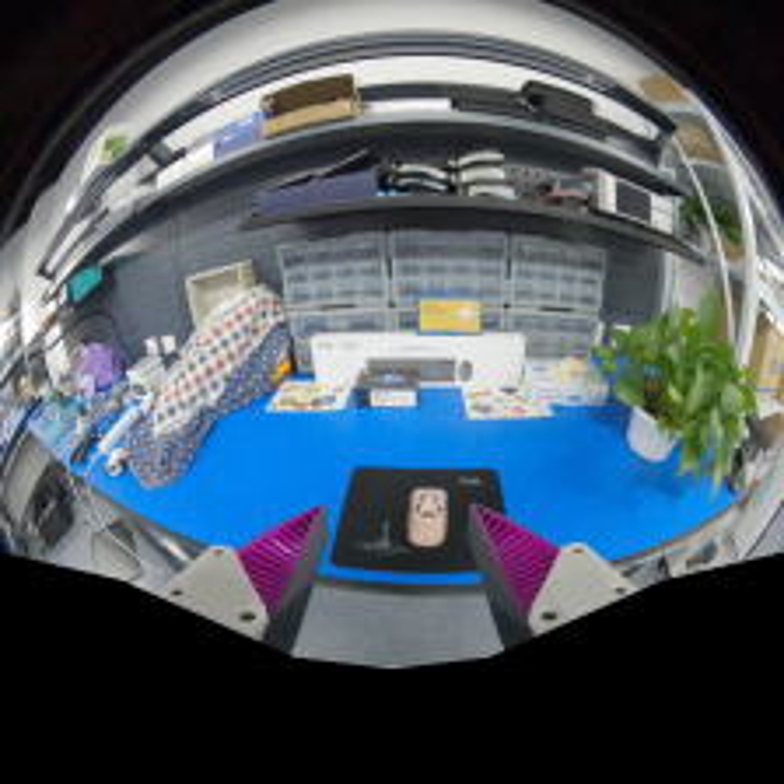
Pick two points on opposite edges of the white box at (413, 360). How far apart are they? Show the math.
True size: about 54.0 cm
Opposite edges: (313, 360), (523, 360)
Size in pixels = 523 - 313 = 210 px
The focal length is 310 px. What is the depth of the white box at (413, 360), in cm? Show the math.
Depth = focal length * true size / size in pixels = 310 * 54.0 / 210 = 79.7 cm
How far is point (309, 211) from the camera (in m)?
0.538
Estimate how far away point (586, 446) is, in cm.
54.5
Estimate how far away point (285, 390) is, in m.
0.824
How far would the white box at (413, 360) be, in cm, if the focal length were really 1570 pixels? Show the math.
Depth = focal length * true size / size in pixels = 1570 * 54.0 / 210 = 403.7 cm
